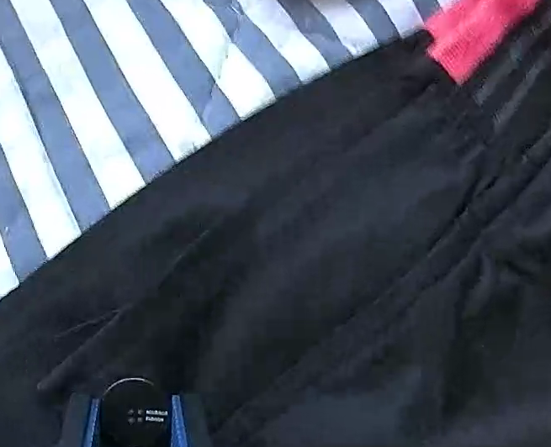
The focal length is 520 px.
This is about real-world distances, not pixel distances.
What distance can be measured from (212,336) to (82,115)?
0.076m

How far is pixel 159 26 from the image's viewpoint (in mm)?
158

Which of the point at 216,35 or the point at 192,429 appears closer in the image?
the point at 192,429

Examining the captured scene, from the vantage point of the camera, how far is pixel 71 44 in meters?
0.152

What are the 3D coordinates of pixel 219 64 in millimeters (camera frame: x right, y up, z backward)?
(-15, 49, -156)

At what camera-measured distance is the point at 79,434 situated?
9.3cm

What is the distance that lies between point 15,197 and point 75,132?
0.087 ft

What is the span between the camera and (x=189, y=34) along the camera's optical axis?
15.8cm

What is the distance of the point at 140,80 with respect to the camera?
0.152 m

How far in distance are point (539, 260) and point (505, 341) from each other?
0.027 m

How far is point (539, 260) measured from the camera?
0.143m

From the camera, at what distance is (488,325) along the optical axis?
0.137 metres

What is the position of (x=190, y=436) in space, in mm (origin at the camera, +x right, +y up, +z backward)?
(-16, -43, -98)

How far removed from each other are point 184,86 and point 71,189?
0.150ft

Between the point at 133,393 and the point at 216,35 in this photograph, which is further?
the point at 216,35

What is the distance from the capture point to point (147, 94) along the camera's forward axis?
0.151m

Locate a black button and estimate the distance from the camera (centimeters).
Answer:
(136, 413), 11.1 centimeters

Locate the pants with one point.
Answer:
[468,323]
